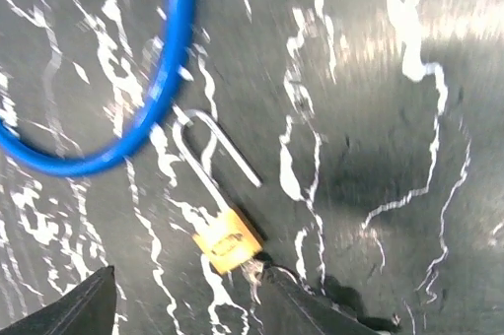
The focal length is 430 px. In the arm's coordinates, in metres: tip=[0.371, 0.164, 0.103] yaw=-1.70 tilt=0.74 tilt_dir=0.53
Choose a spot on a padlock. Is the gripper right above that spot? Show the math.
Padlock: at (228, 238)
Going straight down, the gripper lands at: (257, 210)
Offset right in the image ≈ -0.010 m
Offset up in the image ≈ -0.014 m
Image right, in the arm's axes = (cos(yaw), sin(yaw)) = (cos(-1.70), sin(-1.70)) = (-0.129, -0.992)
Image up, in the arm's axes = (-sin(yaw), cos(yaw)) = (0.992, -0.129)
Move = offset right * image right + offset up * image up = -0.010 * (-0.129, -0.992) + (-0.014) * (0.992, -0.129) = (-0.013, 0.012) m
Target = tip + move = (0.371, 0.164) + (-0.013, 0.012) = (0.358, 0.176) m
Distance to move = sqrt((-0.013)^2 + 0.012^2) = 0.018 m
Lined up (within 0.02 m)? 0.018 < 0.02, so yes
